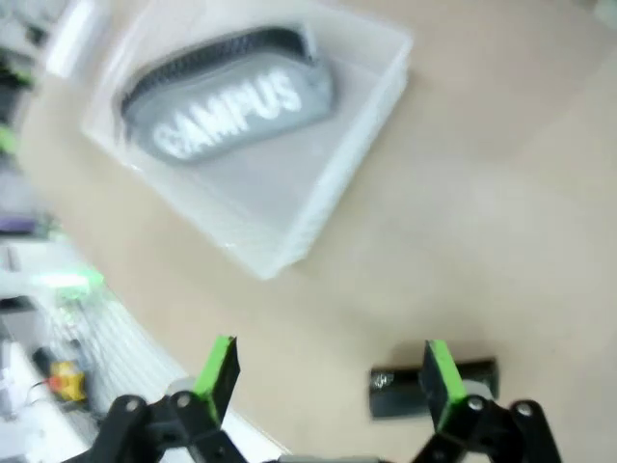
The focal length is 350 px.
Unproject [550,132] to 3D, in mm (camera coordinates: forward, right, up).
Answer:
(246, 214, 94)

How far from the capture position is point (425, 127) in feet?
0.944

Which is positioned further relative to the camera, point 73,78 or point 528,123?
point 73,78

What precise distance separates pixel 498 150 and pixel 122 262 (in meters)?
0.461

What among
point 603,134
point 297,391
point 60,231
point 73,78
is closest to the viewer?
point 603,134

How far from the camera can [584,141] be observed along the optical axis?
0.234 meters

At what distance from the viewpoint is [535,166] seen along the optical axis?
253 mm

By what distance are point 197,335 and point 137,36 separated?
44.2 cm

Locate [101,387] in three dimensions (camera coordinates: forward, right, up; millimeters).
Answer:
(663, -485, -346)

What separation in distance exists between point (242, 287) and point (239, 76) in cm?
20.8

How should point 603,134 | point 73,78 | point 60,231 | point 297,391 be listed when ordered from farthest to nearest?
point 60,231 > point 73,78 > point 297,391 > point 603,134

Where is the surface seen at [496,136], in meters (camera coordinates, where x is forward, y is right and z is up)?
(0.265, 0.163, 0.089)

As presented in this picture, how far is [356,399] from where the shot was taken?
0.314 metres

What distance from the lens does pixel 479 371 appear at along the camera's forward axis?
24.8cm

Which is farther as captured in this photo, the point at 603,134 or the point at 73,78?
the point at 73,78

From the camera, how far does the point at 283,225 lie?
335 millimetres

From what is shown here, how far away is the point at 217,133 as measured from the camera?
0.321m

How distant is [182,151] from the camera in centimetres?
34.4

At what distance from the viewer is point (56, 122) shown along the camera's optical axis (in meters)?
0.505

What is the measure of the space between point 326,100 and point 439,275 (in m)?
0.181

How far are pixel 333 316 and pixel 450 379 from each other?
204 mm

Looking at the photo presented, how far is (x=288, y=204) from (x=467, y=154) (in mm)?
172

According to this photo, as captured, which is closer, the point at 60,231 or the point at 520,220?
the point at 520,220
